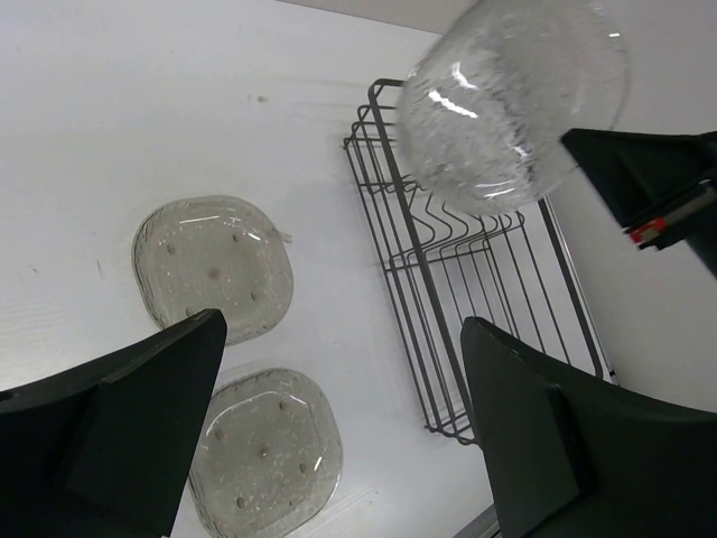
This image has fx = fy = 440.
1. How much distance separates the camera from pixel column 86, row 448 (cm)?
7.6 centimeters
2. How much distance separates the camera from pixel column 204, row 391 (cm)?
13.4 centimeters
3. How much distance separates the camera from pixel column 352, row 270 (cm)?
51.8 centimeters
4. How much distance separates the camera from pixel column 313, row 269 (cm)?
48.8 centimeters
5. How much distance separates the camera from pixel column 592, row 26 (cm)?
26.2 centimeters
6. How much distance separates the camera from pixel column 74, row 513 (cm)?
7.5 centimeters
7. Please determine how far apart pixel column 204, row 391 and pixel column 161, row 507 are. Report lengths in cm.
3.5 centimeters
